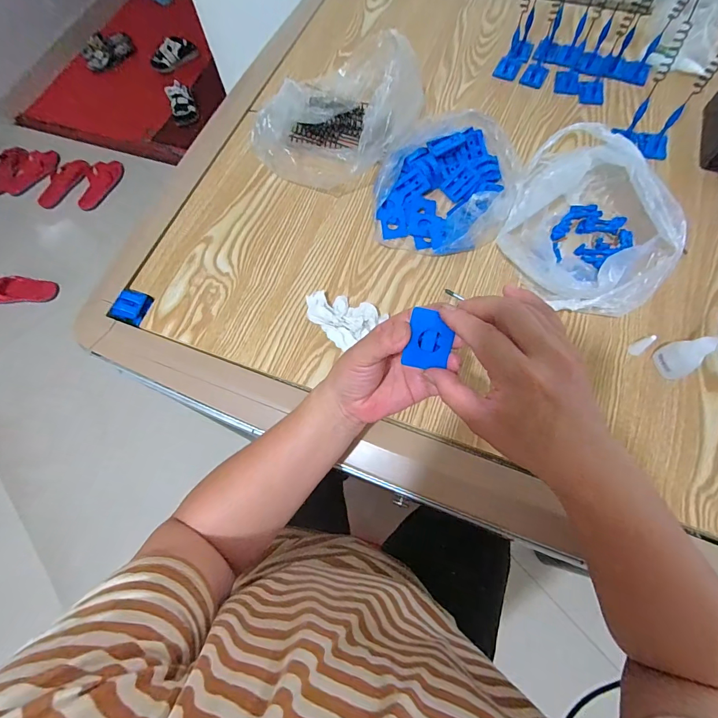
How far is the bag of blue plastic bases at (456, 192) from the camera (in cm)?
49.8
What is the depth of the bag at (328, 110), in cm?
51.8
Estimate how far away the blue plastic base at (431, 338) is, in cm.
28.2
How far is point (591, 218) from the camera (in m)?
0.395
